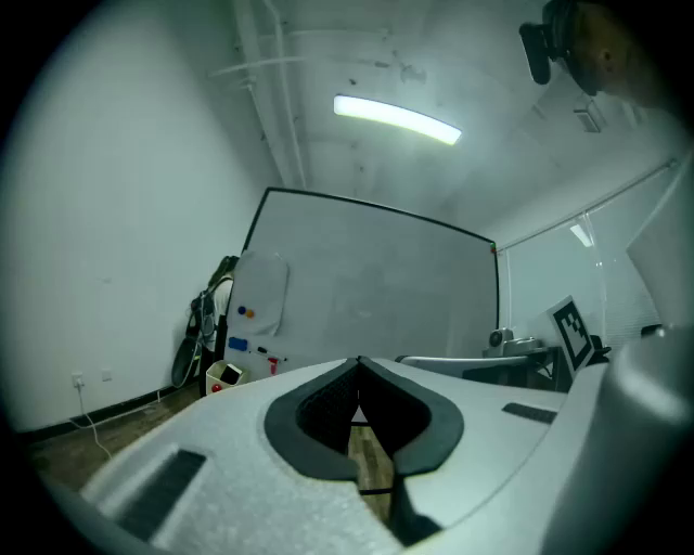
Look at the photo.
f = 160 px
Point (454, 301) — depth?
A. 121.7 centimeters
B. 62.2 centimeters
B
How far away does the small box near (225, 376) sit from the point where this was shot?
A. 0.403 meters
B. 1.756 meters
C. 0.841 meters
A
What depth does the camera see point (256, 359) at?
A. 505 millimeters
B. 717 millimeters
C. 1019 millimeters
A
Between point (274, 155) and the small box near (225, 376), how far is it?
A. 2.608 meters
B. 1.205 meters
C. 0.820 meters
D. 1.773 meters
A
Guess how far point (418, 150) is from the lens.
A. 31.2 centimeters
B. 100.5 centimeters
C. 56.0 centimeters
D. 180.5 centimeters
D
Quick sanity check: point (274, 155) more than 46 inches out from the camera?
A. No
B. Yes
B
